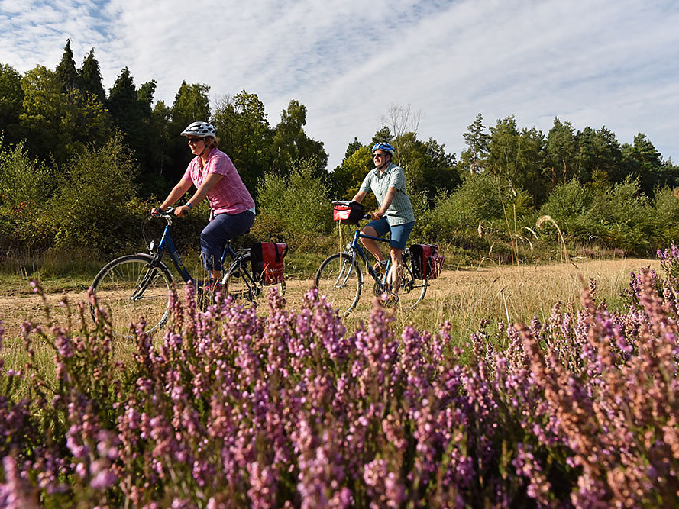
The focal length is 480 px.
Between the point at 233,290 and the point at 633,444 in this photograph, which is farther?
the point at 233,290

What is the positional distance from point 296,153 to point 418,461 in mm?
47639

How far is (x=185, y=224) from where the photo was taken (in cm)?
1589

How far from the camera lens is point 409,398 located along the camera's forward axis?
180 cm

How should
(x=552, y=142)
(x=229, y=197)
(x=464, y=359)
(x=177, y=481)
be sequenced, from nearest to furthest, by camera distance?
(x=177, y=481) < (x=464, y=359) < (x=229, y=197) < (x=552, y=142)

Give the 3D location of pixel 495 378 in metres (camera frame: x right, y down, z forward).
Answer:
(0.78, 0.63, 2.45)

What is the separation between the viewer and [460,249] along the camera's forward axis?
2041cm

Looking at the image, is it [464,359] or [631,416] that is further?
[464,359]

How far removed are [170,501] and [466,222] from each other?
2421cm

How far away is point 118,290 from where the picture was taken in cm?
570

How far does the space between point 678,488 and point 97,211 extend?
589 inches

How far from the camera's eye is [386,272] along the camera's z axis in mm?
7780

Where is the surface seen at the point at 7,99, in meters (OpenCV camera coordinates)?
(-26.45, -12.34, 37.91)

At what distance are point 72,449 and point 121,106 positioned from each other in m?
53.7

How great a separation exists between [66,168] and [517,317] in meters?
15.9

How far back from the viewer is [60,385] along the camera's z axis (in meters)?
2.13

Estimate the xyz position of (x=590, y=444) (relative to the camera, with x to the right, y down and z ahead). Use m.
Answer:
(0.76, 0.57, 1.47)

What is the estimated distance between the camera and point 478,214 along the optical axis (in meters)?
27.5

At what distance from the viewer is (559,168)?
7020cm

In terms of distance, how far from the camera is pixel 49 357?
154 inches

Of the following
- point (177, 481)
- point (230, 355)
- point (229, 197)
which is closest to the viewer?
point (177, 481)

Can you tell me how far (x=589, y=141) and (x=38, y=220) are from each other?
80.1m

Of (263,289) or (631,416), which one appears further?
(263,289)
